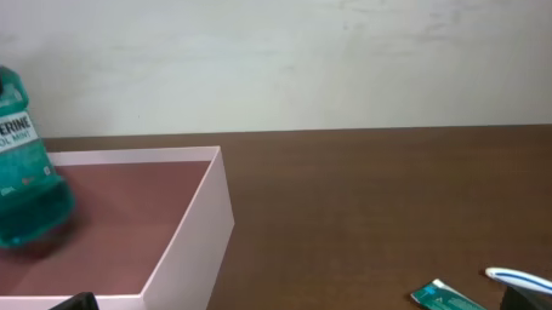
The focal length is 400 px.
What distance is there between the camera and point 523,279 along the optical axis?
11.98 inches

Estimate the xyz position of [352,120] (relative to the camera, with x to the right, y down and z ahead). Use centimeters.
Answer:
(12.2, -5.4, 62.3)

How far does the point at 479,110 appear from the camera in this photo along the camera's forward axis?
0.58 meters

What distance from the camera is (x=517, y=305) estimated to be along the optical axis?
84mm

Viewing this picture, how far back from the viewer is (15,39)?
651 millimetres

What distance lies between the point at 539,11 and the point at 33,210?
621mm

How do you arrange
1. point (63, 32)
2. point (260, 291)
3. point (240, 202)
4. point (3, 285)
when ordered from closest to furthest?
point (260, 291)
point (3, 285)
point (240, 202)
point (63, 32)

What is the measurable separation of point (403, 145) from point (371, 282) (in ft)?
0.90

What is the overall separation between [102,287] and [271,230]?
16.6 cm

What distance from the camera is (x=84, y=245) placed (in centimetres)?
41.7

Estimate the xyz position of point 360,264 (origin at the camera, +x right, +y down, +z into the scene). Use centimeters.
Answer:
(7.7, 9.9, 34.9)

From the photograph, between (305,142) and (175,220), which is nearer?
(175,220)

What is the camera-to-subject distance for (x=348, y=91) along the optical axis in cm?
60.2

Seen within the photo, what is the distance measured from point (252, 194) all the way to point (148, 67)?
30.0 cm

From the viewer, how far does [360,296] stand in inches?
12.39

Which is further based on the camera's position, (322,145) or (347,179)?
(322,145)

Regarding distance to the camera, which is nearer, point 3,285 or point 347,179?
point 3,285

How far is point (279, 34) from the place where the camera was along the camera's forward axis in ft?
1.91

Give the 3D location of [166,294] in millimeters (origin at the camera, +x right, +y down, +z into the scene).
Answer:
(-69, 89, 249)

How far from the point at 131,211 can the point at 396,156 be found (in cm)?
33.8

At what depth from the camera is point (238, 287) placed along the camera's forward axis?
1.111 ft

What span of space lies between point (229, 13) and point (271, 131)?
7.42 inches

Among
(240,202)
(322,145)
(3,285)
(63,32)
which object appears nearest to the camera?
(3,285)
